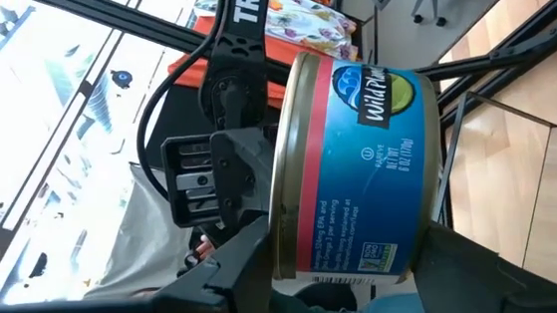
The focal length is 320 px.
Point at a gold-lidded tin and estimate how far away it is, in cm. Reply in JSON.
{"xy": [355, 173], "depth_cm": 8.6}
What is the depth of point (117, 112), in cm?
305.6
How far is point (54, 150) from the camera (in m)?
2.733
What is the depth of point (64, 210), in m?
2.620
